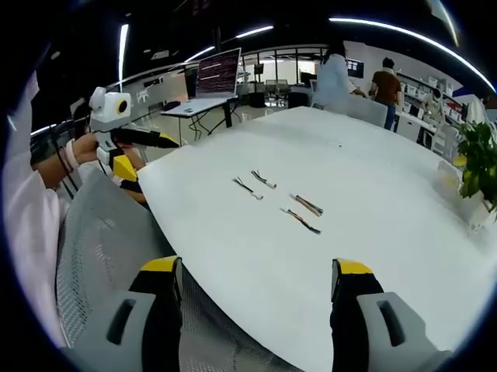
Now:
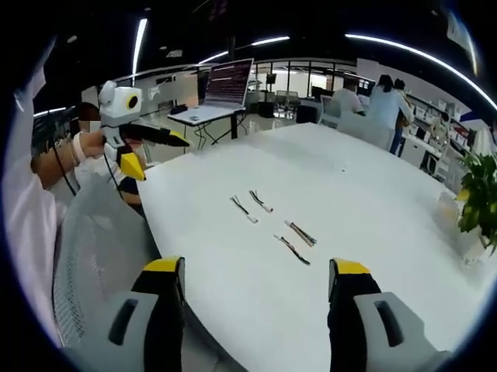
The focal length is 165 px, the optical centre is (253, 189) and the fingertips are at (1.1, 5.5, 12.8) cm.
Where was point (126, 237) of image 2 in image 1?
[132, 229]
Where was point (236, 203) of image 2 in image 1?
[239, 183]
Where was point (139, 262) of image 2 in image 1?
[146, 251]
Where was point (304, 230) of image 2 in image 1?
[309, 202]
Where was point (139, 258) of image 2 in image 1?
[146, 247]
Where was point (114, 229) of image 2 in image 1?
[120, 221]
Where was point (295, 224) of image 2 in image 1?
[300, 196]
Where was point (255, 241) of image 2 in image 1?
[262, 216]
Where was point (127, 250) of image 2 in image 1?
[135, 241]
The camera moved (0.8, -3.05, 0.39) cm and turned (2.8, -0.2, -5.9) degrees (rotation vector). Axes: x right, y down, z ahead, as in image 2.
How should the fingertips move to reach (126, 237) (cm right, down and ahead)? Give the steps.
Same point in image 1: (132, 229)
Lens distortion: too large to triangulate
Depth by eye ~ 22.2 cm
Right of the camera ~ -23.0 cm
Down from the camera ~ 8.8 cm
Offset = (right, down, depth) - fingertips = (-23.0, 8.8, 22.2) - (1.1, 5.5, 12.8) = (-24.1, 3.3, 9.4) cm
If I closed now, would that point be between the fingertips? no
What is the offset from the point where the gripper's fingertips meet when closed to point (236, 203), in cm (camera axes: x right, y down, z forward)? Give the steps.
Same point in image 1: (239, 183)
Lens distortion: too large to triangulate
Depth by eye ~ 38.6 cm
Right of the camera = (x - centre x) * depth / focal length = (236 - 253) * 38.6 / 165 = -4.0 cm
Down from the camera = (y - centre y) * depth / focal length = (203 - 189) * 38.6 / 165 = 3.3 cm
Offset = (right, down, depth) - fingertips = (-4.0, 3.3, 38.6) - (1.1, 5.5, 12.8) = (-5.1, -2.2, 25.8) cm
If I closed now, would that point be between the fingertips? no
